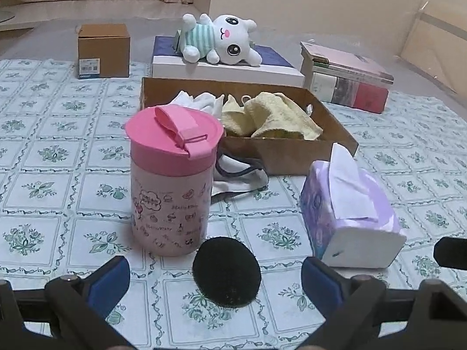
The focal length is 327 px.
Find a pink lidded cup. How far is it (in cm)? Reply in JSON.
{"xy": [172, 181], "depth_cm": 29.1}
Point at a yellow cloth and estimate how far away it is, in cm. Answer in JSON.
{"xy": [272, 120], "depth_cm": 47.8}
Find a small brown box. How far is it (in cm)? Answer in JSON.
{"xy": [104, 50], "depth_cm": 67.5}
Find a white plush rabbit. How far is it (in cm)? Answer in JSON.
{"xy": [221, 41], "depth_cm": 67.8}
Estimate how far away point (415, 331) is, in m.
0.060
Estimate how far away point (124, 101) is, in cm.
62.3
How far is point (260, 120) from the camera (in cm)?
50.1
